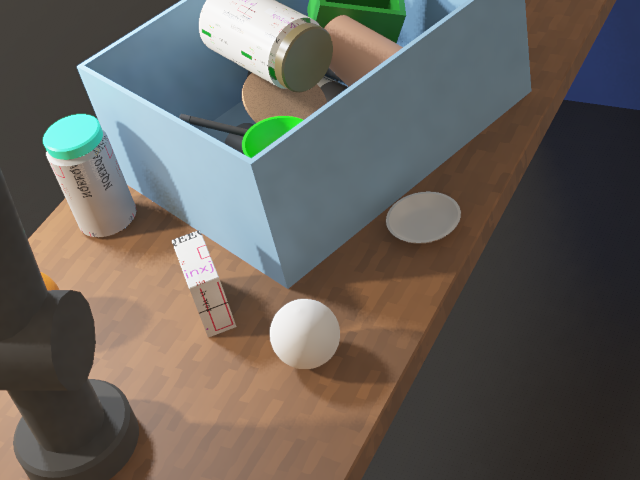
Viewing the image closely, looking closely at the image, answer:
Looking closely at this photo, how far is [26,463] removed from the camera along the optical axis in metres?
0.999

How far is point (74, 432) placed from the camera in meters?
0.986

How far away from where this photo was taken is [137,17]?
3517 millimetres

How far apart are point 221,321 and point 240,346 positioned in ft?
0.106

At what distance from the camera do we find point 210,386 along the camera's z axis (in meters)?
1.070

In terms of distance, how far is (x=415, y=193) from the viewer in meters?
1.196

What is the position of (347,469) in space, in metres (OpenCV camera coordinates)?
(0.024, 0.202, 0.971)

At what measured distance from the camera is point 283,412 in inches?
40.57

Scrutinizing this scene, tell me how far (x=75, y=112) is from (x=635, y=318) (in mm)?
1725

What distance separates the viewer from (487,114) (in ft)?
4.162

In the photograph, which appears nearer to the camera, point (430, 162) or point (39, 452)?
point (39, 452)

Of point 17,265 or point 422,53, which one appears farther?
point 422,53

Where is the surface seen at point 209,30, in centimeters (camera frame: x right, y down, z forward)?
(-12.2, -23.2, 122.2)

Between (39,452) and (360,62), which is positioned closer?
(39,452)

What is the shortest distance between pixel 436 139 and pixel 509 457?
40.14 inches

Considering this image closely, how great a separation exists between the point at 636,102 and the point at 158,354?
6.267 ft

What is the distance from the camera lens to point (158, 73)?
1.293 metres
